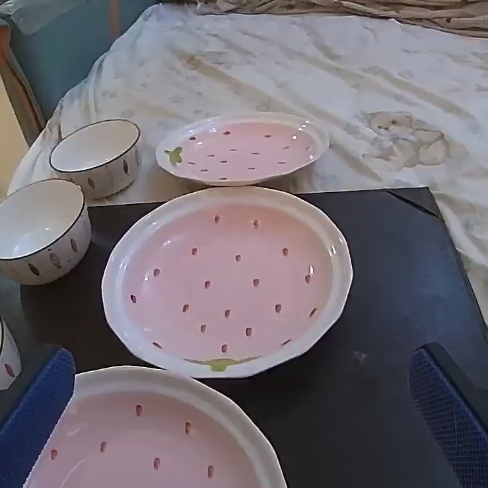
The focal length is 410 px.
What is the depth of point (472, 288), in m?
0.308
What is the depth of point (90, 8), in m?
0.738
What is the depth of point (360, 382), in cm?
26.3
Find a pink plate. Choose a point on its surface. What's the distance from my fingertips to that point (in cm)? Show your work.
Where the fingertips would meet: pixel (245, 343), depth ≈ 12.9 cm
Pink plate: pixel (226, 282), depth ≈ 34.0 cm
Ahead = object depth − fingertip depth = 34.0 − 12.9 = 21.1 cm
Right of the fingertips ≈ -1.4 cm
Down from the fingertips ≈ 0.6 cm
Total distance = √(ahead² + right² + down²) = √(21.1² + (-1.4)² + 0.6²) = 21.2 cm
